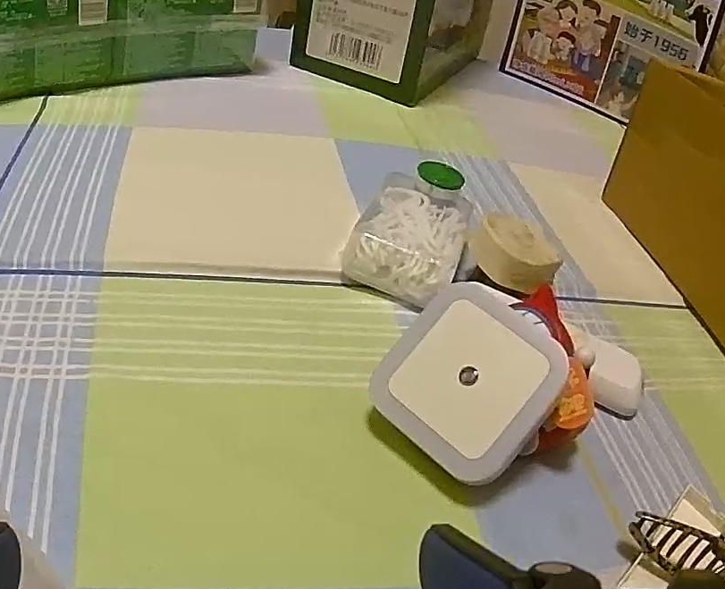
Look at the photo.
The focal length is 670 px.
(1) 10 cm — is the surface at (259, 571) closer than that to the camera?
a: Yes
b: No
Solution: b: No
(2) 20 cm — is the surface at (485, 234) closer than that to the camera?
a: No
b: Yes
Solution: a: No
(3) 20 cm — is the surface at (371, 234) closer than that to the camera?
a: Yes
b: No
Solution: b: No
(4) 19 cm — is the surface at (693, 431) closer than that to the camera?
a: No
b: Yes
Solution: a: No
